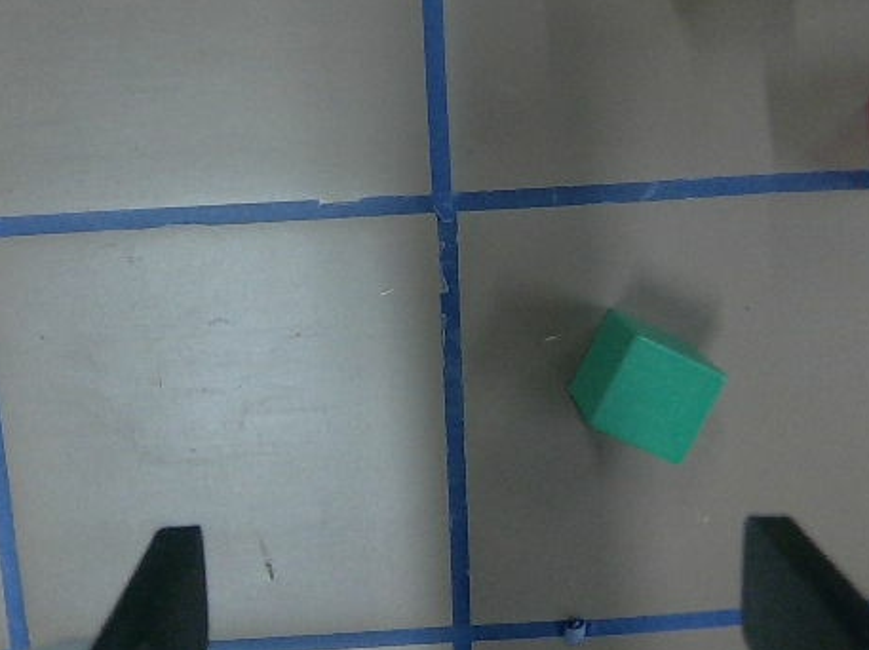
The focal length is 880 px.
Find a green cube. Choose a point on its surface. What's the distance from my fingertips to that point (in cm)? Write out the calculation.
Where the fingertips would meet: pixel (467, 540), depth ≈ 16.0 cm
Green cube: pixel (645, 390), depth ≈ 41.0 cm
Forward = object depth - fingertip depth = 41.0 - 16.0 = 25.0 cm
Right of the fingertips ≈ 10.2 cm
Down from the fingertips ≈ 2.0 cm
Total distance = √(forward² + right² + down²) = √(25.0² + 10.2² + 2.0²) = 27.1 cm
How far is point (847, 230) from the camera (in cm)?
45.2
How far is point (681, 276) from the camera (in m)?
0.453
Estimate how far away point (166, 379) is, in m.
0.454
